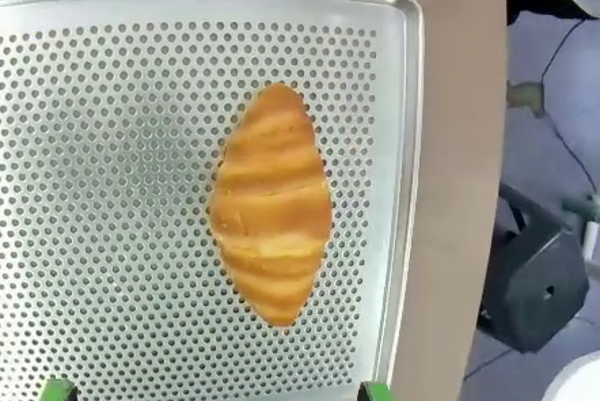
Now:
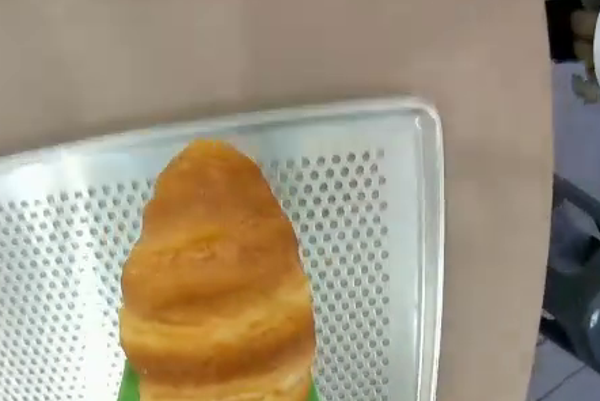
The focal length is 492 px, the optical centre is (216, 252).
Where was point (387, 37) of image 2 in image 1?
out of view
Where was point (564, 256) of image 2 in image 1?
hidden
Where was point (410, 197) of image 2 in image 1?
[389, 71]
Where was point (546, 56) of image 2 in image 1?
out of view
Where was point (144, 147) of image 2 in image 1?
out of view
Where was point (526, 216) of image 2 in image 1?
[481, 108]
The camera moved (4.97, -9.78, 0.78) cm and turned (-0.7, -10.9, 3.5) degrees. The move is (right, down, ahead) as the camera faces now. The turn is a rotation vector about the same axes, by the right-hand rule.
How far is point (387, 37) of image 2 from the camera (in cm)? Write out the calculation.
Same point in image 1: out of view, so can't triangulate
Depth: about 22.8 cm
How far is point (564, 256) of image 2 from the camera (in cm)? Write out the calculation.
Same point in image 1: hidden, so can't triangulate
Depth: about 114.5 cm
